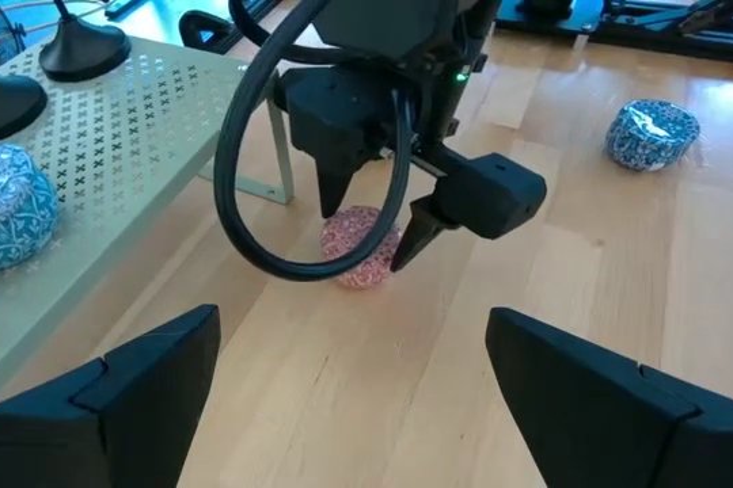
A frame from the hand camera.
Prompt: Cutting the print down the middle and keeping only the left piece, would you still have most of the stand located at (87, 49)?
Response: Yes.

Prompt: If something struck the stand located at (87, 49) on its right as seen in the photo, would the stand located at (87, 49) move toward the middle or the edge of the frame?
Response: The edge.

